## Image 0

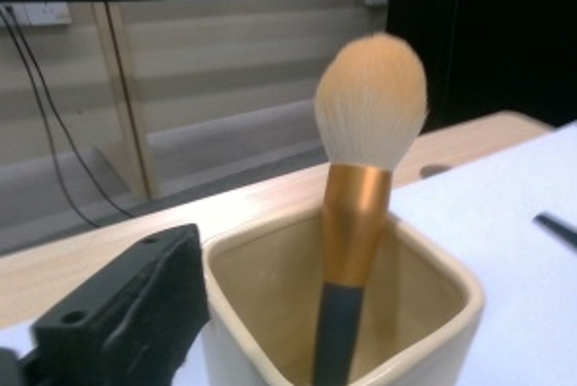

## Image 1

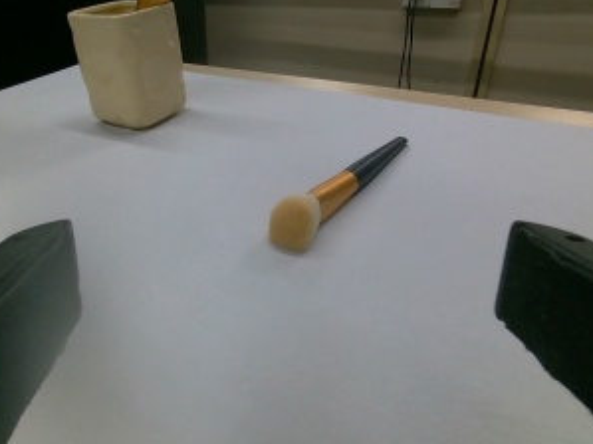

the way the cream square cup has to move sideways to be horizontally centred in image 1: right.
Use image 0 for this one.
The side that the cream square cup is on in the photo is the right.
